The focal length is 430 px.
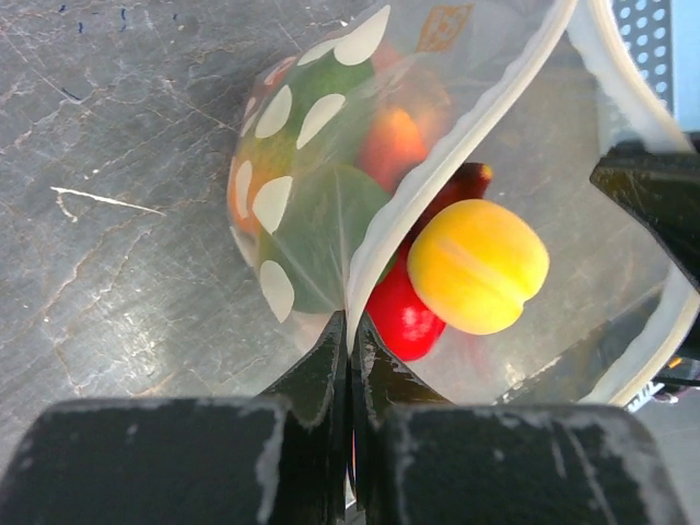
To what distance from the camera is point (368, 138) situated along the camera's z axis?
16.4cm

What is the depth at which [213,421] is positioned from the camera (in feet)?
0.108

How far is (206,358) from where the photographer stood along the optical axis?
32.0 centimetres

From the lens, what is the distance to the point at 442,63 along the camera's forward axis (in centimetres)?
15.1

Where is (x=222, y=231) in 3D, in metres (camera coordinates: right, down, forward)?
(-0.099, -0.022, 0.314)

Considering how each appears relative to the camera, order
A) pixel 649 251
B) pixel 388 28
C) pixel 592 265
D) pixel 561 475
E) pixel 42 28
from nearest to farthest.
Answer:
pixel 561 475 < pixel 388 28 < pixel 42 28 < pixel 592 265 < pixel 649 251

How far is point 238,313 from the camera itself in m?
0.325

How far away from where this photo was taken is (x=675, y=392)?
0.524 meters

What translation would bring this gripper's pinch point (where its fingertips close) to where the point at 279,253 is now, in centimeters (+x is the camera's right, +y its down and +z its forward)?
(-3.2, -2.3, 3.9)

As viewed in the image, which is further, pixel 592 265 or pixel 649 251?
pixel 649 251

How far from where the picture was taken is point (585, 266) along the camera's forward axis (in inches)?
17.88

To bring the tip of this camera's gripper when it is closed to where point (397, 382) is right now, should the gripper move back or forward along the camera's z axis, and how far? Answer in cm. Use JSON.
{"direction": "back", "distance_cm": 6.4}

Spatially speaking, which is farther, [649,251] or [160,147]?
[649,251]

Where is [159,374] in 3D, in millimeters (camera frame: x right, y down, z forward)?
(-144, 82, 308)

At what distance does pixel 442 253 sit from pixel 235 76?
0.704 ft

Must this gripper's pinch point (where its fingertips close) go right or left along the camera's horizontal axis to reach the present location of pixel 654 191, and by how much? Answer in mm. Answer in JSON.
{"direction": "right", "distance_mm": 100}

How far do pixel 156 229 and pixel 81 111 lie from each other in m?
0.088

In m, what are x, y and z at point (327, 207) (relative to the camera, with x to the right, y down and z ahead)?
(-0.012, -0.022, 0.169)

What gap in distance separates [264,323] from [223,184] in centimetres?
11.0

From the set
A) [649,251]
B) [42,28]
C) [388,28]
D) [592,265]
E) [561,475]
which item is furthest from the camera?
[649,251]

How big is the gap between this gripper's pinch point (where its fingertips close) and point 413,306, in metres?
0.082

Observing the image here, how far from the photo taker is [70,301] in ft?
0.929

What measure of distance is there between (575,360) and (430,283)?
1.151 feet

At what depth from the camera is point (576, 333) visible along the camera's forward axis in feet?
1.510

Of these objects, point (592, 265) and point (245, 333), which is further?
point (592, 265)

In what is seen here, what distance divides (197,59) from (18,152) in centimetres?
12.8

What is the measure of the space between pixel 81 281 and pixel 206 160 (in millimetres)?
118
